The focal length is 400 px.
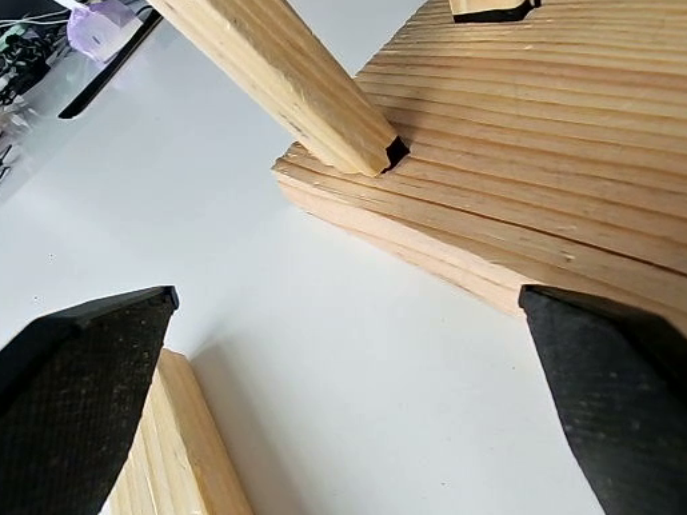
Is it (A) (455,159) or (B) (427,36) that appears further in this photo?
(B) (427,36)

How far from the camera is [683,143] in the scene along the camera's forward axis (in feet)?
0.36

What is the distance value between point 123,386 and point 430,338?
94 millimetres

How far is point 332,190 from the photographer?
0.17 metres

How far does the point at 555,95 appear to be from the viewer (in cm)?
14.3

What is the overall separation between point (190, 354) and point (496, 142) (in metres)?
0.16

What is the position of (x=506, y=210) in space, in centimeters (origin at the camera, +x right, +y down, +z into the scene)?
(4.9, -1.4, 12.4)

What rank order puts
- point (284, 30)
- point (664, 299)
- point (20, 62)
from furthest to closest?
point (20, 62) → point (284, 30) → point (664, 299)

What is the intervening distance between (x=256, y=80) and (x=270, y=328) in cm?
9.7

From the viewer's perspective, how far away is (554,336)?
78mm

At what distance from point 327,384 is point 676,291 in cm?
10.3

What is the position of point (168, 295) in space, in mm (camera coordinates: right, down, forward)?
(-40, 9, 92)

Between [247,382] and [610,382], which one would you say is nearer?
[610,382]

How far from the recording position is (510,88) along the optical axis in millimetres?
155

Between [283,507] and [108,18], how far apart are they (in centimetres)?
74.7

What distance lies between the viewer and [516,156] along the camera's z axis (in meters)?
0.13

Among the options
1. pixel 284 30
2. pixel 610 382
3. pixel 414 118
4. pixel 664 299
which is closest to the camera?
pixel 610 382

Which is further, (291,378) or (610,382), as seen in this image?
(291,378)

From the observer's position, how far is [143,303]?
8.2cm

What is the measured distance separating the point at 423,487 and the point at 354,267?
0.284 ft

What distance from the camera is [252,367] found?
0.16 metres

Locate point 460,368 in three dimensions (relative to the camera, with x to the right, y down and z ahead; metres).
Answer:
(0.037, 0.035, 0.126)

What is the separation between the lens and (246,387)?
0.522 feet
